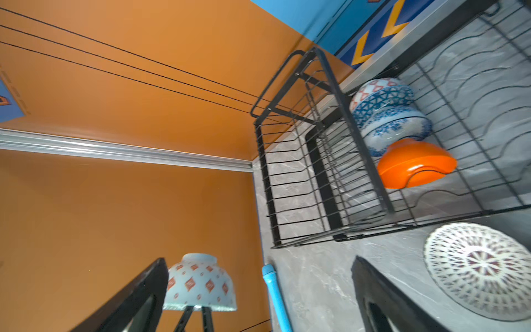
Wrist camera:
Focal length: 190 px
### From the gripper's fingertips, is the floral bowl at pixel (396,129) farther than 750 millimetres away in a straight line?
no

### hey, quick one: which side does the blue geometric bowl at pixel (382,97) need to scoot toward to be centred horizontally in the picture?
left

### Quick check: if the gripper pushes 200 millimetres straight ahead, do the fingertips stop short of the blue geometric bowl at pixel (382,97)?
yes

